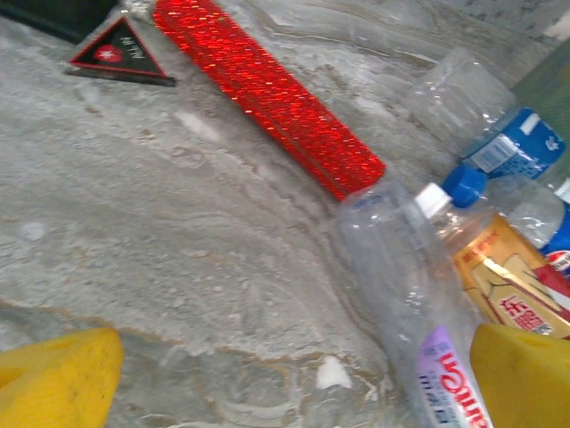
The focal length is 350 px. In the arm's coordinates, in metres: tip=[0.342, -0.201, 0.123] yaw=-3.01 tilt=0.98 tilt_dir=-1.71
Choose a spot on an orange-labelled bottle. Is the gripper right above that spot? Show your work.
Orange-labelled bottle: pixel (499, 277)
Where the gripper would land: (220, 369)
Error right in the image: about 0.151 m
Error up in the image: about 0.050 m
Image right, in the arm's axes = (cos(yaw), sin(yaw)) = (cos(-3.01), sin(-3.01)) = (-0.991, -0.131)
Image up, in the arm's axes = (-sin(yaw), cos(yaw)) = (0.131, -0.991)
Move = error right * image right + error up * image up = 0.151 * (-0.991, -0.131) + 0.050 * (0.131, -0.991) = (-0.143, -0.069) m
Goal = tip + move = (0.342, -0.201) + (-0.143, -0.069) = (0.199, -0.270) m
Length of the move = sqrt((-0.143)^2 + (-0.069)^2) = 0.159 m
Lined up (within 0.02 m)? 0.159 >= 0.02, so no
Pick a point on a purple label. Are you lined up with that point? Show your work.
Purple label: pixel (447, 383)
Where the gripper would land: (220, 369)
Error right in the image: about 0.104 m
Error up in the image: about -0.007 m
Image right, in the arm's axes = (cos(yaw), sin(yaw)) = (cos(-3.01), sin(-3.01)) = (-0.991, -0.131)
Image up, in the arm's axes = (-sin(yaw), cos(yaw)) = (0.131, -0.991)
Move = error right * image right + error up * image up = 0.104 * (-0.991, -0.131) + (-0.007) * (0.131, -0.991) = (-0.104, -0.007) m
Goal = tip + move = (0.342, -0.201) + (-0.104, -0.007) = (0.238, -0.208) m
Length of the move = sqrt((-0.104)^2 + (-0.007)^2) = 0.104 m
Lined up (within 0.02 m)? 0.104 >= 0.02, so no
